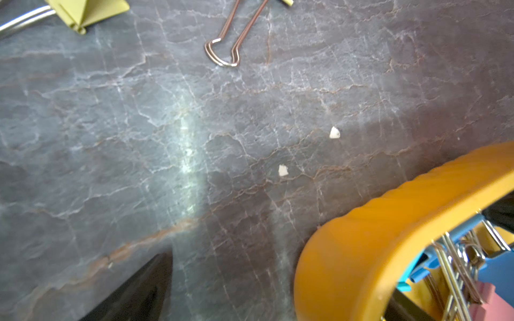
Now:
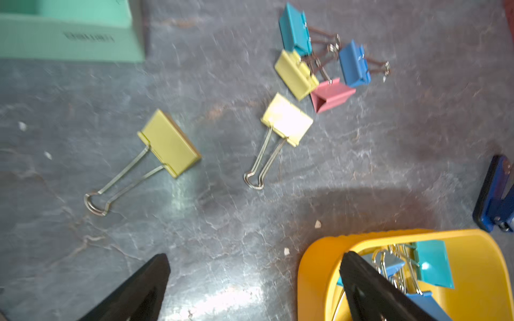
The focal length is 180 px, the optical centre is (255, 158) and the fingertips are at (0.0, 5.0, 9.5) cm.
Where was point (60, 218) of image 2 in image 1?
out of view
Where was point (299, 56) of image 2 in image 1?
out of view
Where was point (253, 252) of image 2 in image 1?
[224, 168]
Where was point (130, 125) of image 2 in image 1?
out of view
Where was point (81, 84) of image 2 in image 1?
out of view
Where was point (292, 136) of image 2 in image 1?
out of view
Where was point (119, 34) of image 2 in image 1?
out of view
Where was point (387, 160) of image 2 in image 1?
[442, 49]
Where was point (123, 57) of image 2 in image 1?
out of view
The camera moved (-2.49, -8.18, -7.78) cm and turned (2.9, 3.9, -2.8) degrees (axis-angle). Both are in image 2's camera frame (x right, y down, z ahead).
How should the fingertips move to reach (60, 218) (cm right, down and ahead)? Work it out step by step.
In image 1: out of view, so can't triangulate
Depth ~ 14.6 cm
Right of the camera ~ -15.8 cm
Down from the camera ~ 4.5 cm
Offset = (right, down, depth) - fingertips = (-15.8, 4.5, 14.6) - (0.0, 5.0, 9.5) = (-15.8, -0.5, 5.1) cm
Between the fingers? no
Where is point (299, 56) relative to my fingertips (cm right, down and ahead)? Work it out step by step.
In image 1: out of view, so can't triangulate
Depth ~ 22.7 cm
Right of the camera ~ 5.6 cm
Down from the camera ~ -12.1 cm
Offset = (right, down, depth) - fingertips = (5.6, -12.1, 22.7) - (0.0, 5.0, 9.5) = (5.6, -17.1, 13.2) cm
Between the fingers? no
